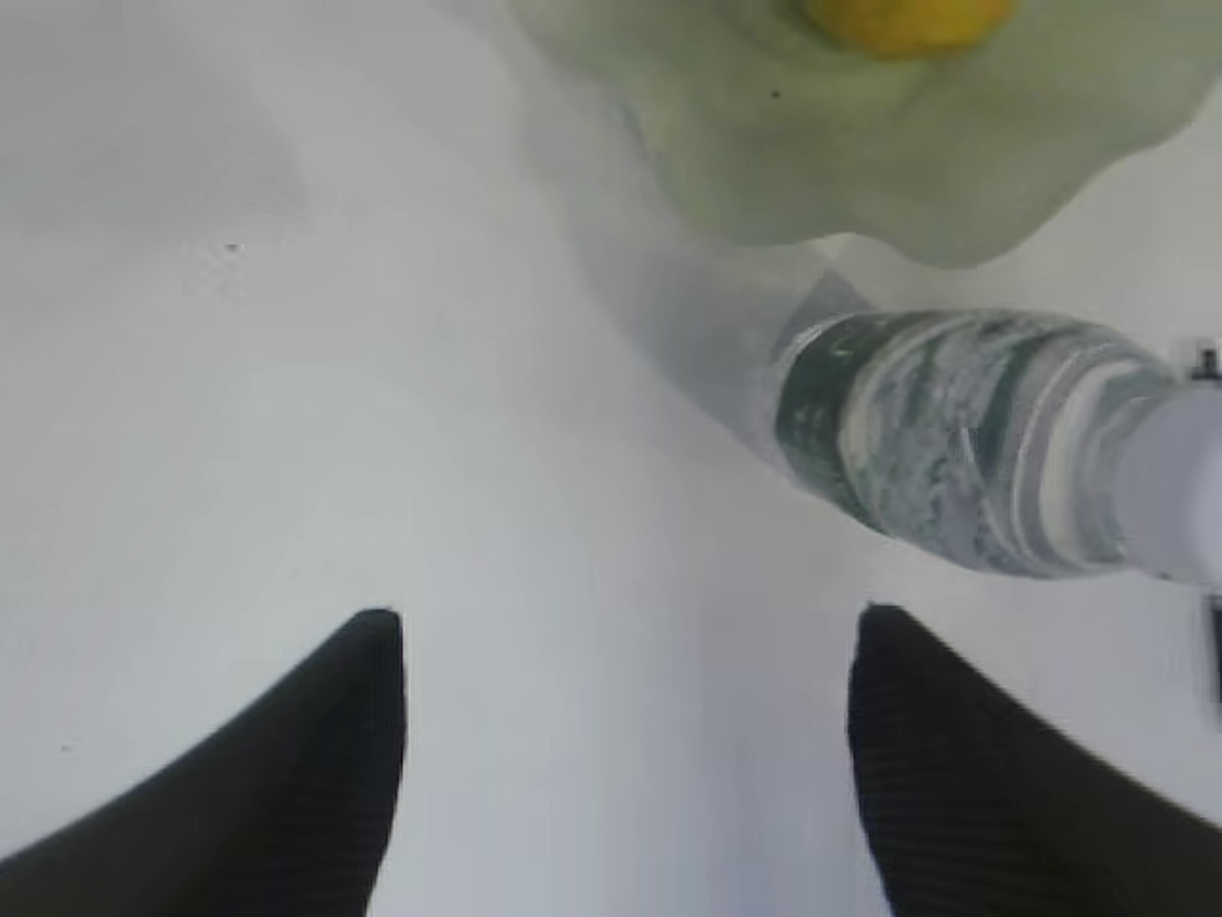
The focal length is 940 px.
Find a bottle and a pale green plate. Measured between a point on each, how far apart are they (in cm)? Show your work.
Bottle: pixel (1020, 444), depth ≈ 17.5 cm
Pale green plate: pixel (783, 138), depth ≈ 29.7 cm
Gap in the image plane ≈ 9.7 cm
Depth gap = 29.7 − 17.5 = 12.2 cm
Straight-line distance = √(gap in the image plane² + depth gap²) = √(9.7² + 12.2²) = 15.6 cm
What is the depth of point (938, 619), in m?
0.327
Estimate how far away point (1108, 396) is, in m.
0.165
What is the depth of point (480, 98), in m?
0.287
